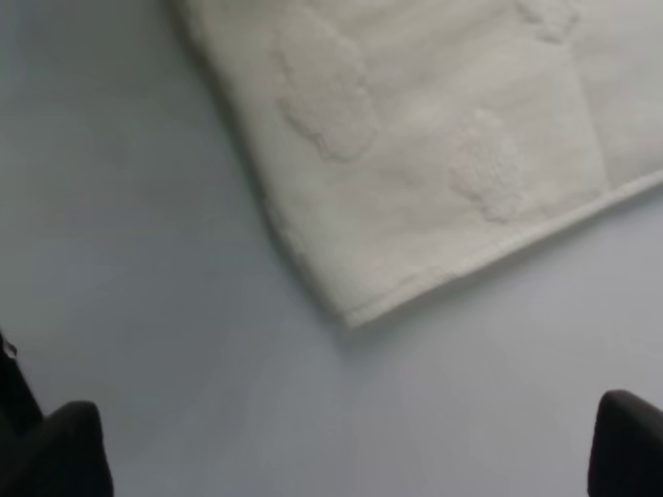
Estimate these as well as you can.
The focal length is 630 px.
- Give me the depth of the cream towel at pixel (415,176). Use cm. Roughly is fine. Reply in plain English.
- The camera is separated from the cream towel at pixel (415,176) by 22 centimetres.
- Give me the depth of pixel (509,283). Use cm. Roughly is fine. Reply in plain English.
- The camera is separated from pixel (509,283) by 24 centimetres.
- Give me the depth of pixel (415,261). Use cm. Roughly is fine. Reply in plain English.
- The camera is separated from pixel (415,261) by 22 centimetres.
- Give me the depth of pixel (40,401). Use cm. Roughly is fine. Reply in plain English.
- The camera is separated from pixel (40,401) by 23 centimetres.
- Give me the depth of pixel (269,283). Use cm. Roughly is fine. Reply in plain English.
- The camera is separated from pixel (269,283) by 23 centimetres.
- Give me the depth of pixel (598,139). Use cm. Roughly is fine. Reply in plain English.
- The camera is separated from pixel (598,139) by 23 centimetres.
